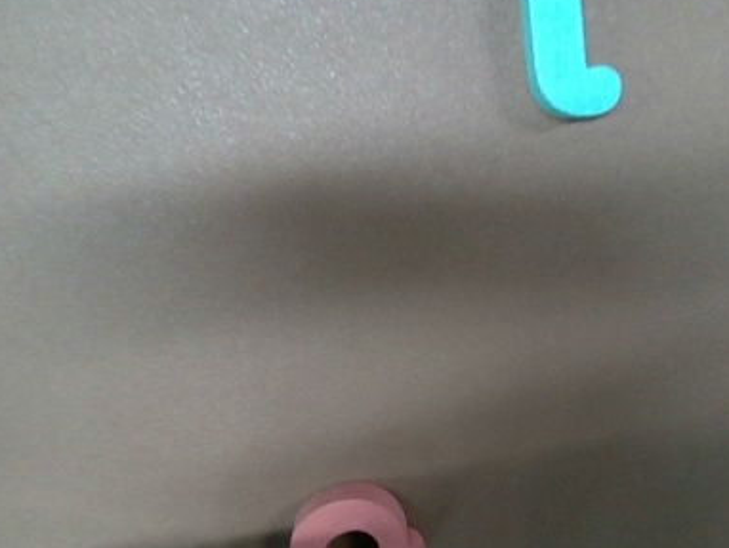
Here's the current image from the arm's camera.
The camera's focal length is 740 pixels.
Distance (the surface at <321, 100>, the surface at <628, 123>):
0.059 m
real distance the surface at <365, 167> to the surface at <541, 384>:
0.057 m
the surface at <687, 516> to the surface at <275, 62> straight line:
0.129 m
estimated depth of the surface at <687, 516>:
0.157 m
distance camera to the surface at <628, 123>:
0.142 m
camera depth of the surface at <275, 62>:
0.141 m
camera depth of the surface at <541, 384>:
0.152 m
